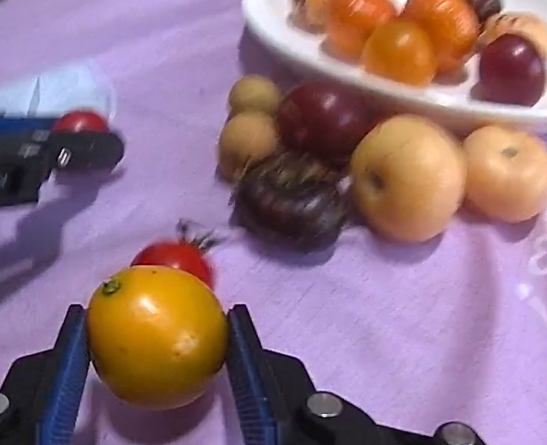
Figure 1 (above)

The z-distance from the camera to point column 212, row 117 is 9.4 inches.
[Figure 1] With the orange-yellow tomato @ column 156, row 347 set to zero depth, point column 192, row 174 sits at 4.2 inches.
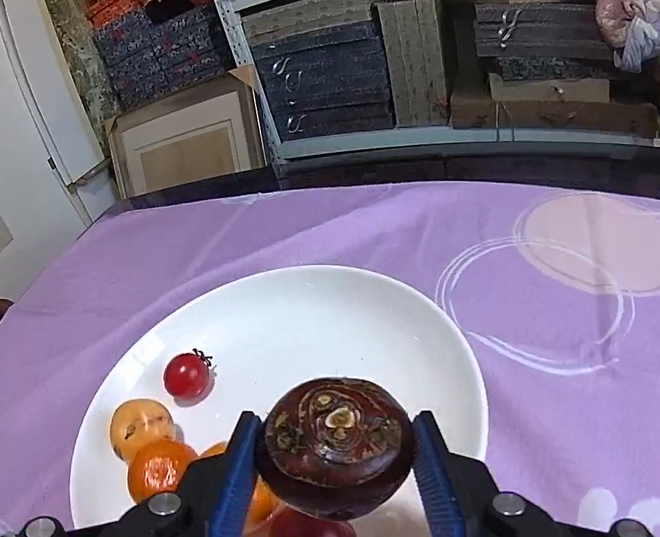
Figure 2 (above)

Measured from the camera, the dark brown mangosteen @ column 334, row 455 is 3.8 inches away.
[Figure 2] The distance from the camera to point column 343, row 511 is 3.7 inches.
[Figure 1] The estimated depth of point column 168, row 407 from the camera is 4.3 inches.
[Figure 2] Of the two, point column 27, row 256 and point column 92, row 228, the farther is point column 27, row 256.
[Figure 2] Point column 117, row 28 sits 50.1 inches from the camera.
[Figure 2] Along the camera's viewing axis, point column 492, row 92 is 41.3 inches out.
